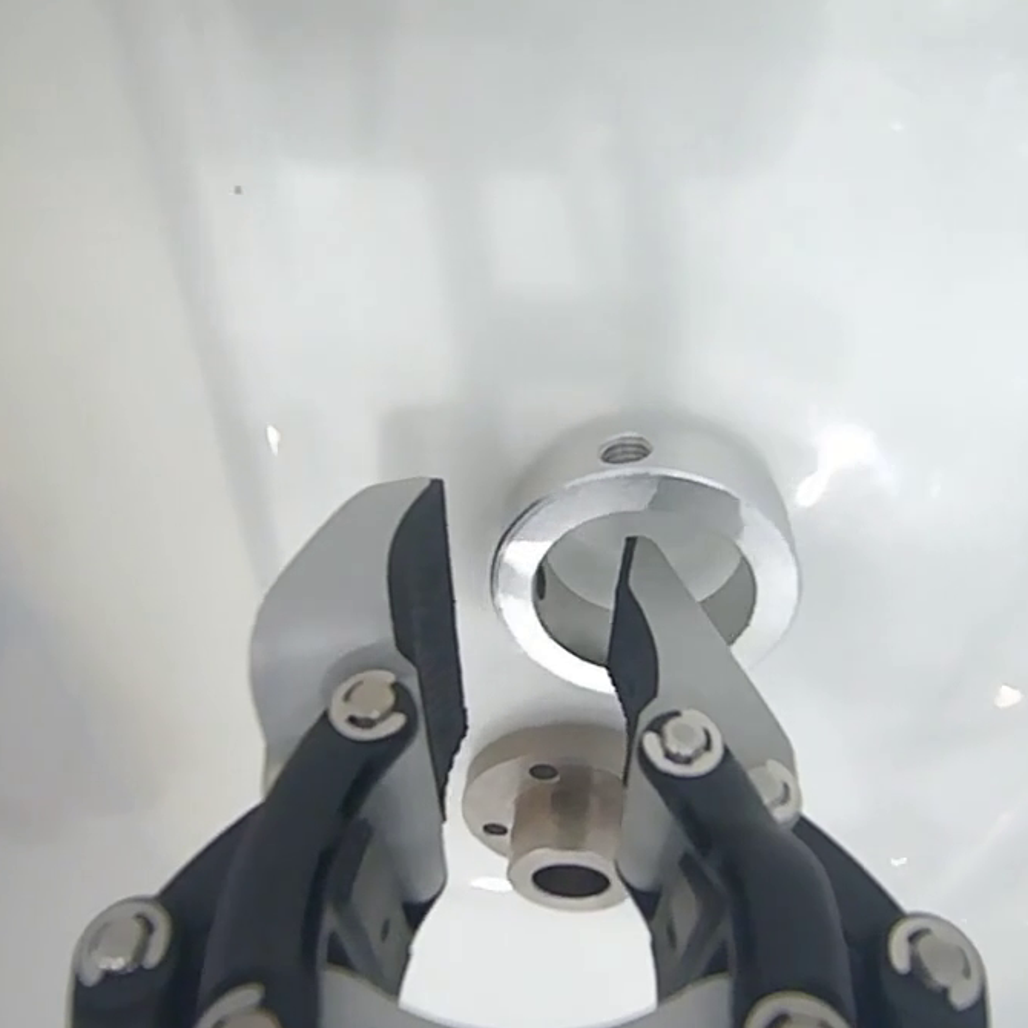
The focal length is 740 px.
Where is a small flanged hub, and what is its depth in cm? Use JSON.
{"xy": [548, 817], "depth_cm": 16.3}
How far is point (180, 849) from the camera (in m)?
0.229
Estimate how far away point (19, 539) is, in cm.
15.1
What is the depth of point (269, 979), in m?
0.061
